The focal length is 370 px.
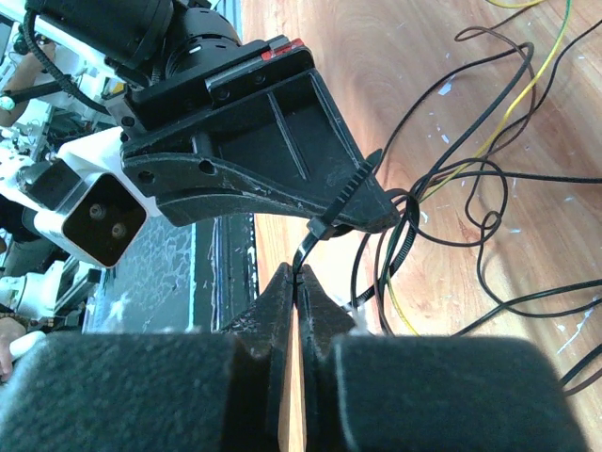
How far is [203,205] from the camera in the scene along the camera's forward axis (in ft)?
0.616

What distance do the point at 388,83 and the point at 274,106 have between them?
0.591 ft

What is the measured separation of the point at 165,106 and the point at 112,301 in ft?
1.955

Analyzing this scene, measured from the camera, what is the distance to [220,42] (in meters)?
0.212

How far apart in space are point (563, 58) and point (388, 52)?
14.3 cm

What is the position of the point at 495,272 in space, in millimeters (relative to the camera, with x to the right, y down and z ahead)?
(112, 28, 207)

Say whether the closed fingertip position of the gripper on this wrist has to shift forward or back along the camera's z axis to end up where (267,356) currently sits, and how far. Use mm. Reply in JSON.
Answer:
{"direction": "back", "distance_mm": 108}

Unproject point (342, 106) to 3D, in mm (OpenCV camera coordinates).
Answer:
(42, -110, 346)

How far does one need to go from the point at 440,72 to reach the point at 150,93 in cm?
21.2

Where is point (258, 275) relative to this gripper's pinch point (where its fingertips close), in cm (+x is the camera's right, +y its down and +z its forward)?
(-3.4, 3.3, 22.3)

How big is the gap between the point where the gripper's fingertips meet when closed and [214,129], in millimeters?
76

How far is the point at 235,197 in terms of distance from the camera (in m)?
0.177

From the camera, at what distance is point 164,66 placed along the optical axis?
0.233 metres

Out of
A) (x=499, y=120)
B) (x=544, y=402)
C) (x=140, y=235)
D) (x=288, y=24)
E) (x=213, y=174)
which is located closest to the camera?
(x=544, y=402)

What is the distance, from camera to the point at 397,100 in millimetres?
298

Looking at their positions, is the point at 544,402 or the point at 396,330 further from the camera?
the point at 396,330

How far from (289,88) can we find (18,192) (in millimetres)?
146

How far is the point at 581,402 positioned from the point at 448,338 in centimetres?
18.8

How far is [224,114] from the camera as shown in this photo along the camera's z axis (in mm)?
169

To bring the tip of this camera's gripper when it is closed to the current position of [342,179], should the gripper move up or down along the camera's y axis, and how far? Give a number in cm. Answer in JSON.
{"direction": "up", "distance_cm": 3.7}

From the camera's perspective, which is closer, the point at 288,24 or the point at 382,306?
the point at 382,306

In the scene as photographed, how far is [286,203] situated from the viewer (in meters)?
0.154

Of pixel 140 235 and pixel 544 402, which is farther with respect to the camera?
pixel 140 235

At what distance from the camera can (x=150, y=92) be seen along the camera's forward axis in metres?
0.171

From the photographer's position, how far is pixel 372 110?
31.5cm

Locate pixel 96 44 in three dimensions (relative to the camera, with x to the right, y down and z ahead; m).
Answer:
(-0.118, -0.104, 0.211)

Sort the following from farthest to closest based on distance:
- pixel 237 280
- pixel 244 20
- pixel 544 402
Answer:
1. pixel 244 20
2. pixel 237 280
3. pixel 544 402
